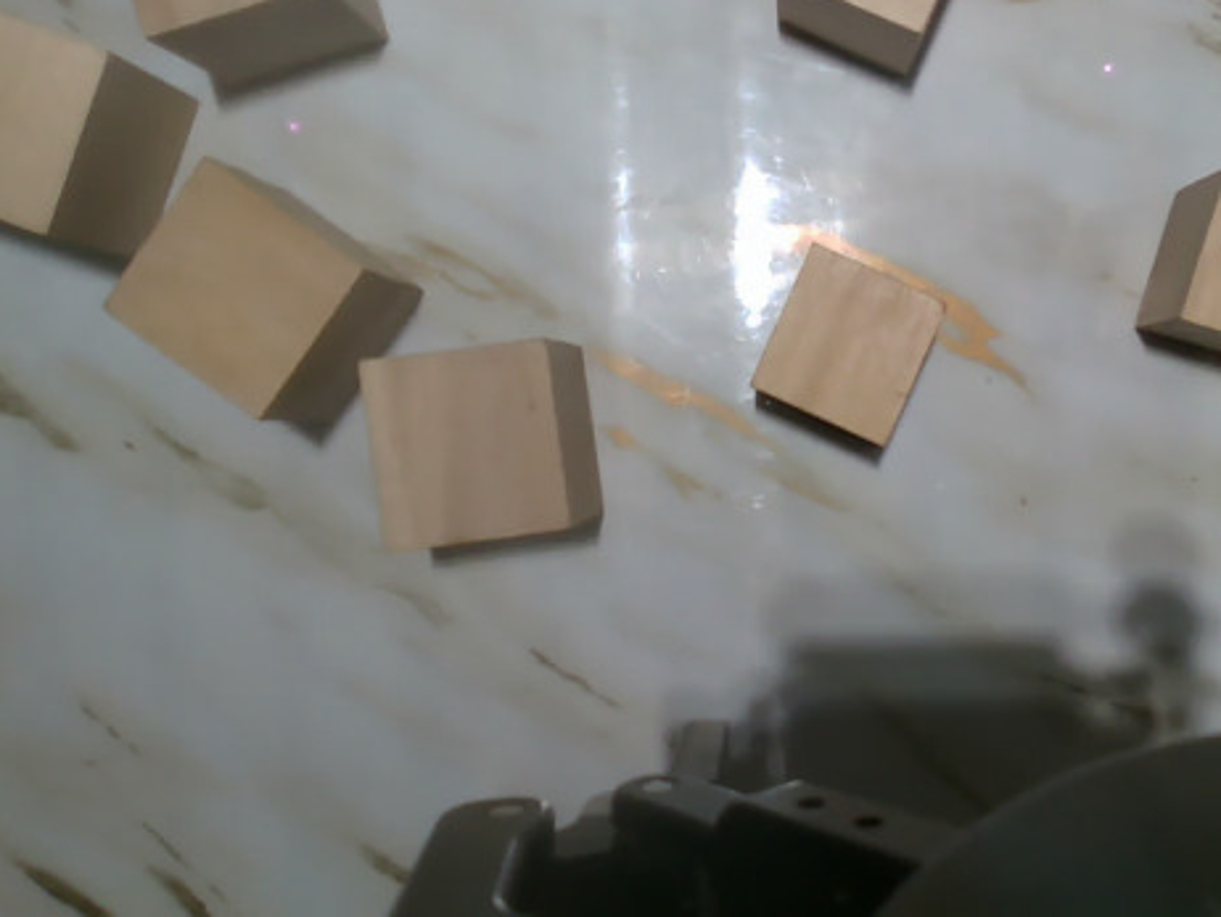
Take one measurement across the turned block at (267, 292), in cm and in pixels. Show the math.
True span ≈ 6.1 cm
Edge pixels: (206, 381), (319, 218)
Apparent span = √((319 − 206)² + (381 − 218)²) = 198 px
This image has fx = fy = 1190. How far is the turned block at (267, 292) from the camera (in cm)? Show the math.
Depth = focal length × true span / apparent span = 1190 × 6.1 / 198 = 36.7 cm
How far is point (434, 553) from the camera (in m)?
0.430
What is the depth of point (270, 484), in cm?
42.9
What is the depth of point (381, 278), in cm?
38.4
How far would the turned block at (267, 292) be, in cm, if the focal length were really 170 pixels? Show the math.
Depth = focal length × true span / apparent span = 170 × 6.1 / 198 = 5.2 cm
